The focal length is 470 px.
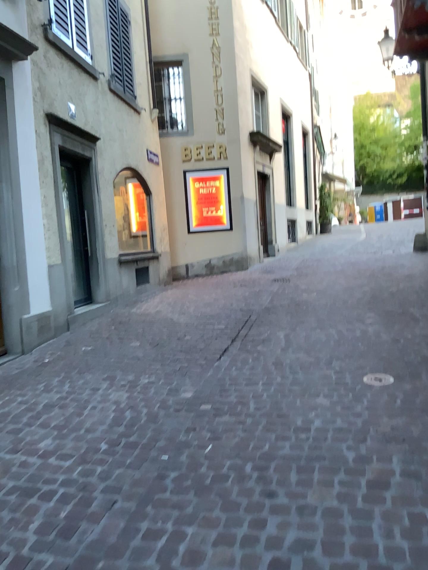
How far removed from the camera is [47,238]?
500 centimetres

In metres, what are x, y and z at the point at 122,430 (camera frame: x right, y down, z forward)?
(-0.56, 0.94, 2.94)

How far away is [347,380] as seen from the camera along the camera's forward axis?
3416 mm

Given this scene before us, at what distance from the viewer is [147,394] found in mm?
3486

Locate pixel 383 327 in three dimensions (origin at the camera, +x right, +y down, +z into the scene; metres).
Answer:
(1.59, 0.45, 4.43)

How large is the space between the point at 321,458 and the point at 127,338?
286 cm

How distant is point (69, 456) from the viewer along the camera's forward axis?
8.58 feet

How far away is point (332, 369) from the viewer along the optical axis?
367cm

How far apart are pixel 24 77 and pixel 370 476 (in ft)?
14.3

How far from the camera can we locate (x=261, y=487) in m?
2.19

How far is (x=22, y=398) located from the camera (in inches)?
135

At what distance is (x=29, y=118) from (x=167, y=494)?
12.3 feet

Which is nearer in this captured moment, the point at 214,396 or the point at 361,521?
the point at 361,521

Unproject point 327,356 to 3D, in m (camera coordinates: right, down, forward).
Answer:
(0.96, 0.65, 3.97)

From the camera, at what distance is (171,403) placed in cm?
330

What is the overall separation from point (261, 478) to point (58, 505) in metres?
0.95

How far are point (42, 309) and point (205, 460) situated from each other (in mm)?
2966

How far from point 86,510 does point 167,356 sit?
2.23m

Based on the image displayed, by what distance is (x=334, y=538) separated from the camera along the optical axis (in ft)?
5.91
